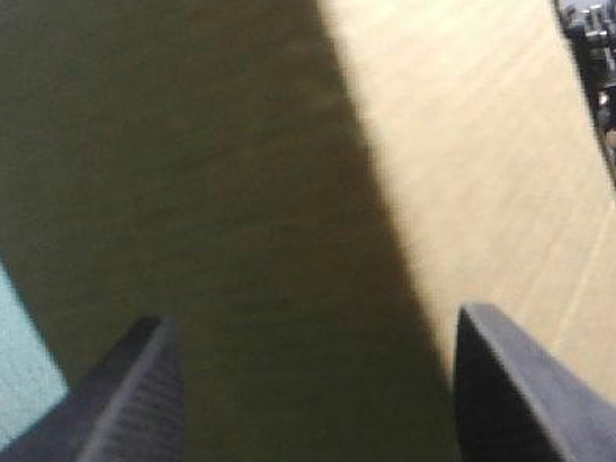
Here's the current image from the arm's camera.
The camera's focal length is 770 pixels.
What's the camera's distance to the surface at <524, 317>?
155 millimeters

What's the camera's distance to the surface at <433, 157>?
129 millimeters

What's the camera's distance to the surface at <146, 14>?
118 millimeters

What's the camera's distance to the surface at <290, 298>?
128 millimeters

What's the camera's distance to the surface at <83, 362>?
153 millimeters

